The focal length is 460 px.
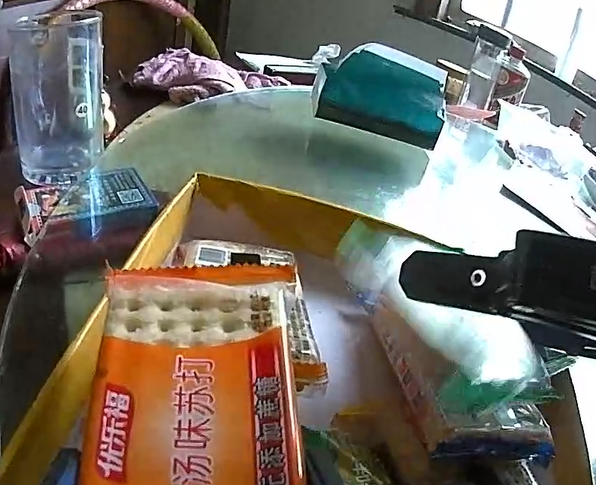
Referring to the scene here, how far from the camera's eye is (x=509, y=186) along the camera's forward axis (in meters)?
0.52

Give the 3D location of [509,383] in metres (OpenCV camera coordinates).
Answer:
(0.080, 0.046, 0.153)

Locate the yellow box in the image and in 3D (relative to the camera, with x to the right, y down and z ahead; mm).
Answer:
[74, 359], at (-77, 39, 143)

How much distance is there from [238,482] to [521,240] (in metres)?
0.09

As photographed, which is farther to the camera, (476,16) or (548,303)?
(476,16)

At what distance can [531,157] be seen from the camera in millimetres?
645

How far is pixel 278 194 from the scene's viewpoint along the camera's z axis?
26.2 centimetres

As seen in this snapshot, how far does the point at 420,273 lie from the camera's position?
0.16 m

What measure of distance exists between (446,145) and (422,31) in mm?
1223

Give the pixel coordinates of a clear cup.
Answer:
(55, 96)

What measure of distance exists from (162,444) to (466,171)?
1.692 feet

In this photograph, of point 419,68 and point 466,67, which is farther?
point 466,67

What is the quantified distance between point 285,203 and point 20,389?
17.2cm

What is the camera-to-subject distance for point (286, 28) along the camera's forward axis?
172.8 cm

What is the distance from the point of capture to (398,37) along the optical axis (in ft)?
5.28

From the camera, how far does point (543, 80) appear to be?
141.7cm

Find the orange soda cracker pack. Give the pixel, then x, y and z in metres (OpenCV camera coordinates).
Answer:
[191, 441], at (-0.024, 0.047, 0.100)

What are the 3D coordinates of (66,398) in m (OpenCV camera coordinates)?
(-0.079, 0.052, 0.137)

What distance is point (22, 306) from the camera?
214 mm

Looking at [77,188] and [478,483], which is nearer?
[478,483]
